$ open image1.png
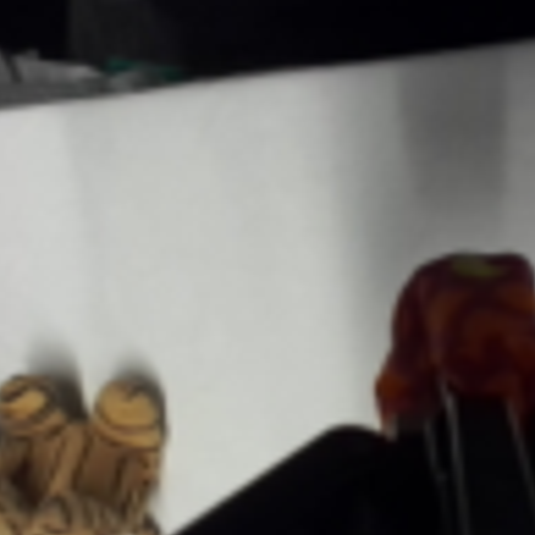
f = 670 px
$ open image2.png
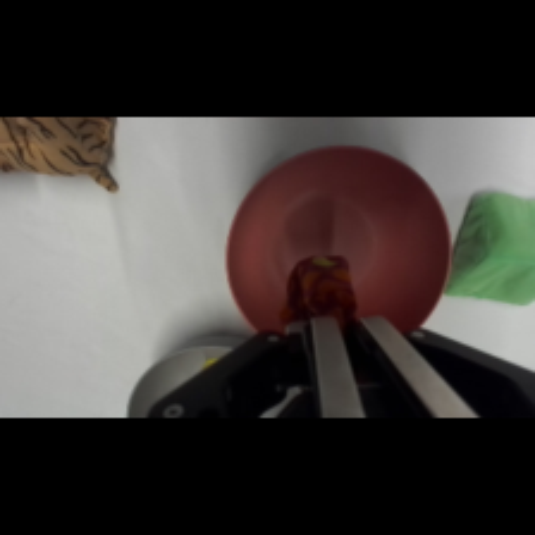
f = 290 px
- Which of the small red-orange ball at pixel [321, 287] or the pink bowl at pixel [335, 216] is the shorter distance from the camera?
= small red-orange ball
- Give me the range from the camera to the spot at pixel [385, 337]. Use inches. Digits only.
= 4.0
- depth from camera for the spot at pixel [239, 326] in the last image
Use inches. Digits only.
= 12.2
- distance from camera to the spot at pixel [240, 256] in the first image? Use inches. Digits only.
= 13.1
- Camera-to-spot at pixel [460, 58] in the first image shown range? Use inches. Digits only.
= 11.6
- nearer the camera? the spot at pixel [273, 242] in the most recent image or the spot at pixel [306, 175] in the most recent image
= spot at pixel [306, 175] in the most recent image
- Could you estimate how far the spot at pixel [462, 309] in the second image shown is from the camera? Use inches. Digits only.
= 11.4
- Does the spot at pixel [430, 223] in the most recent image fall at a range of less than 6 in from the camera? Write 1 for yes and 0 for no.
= 0
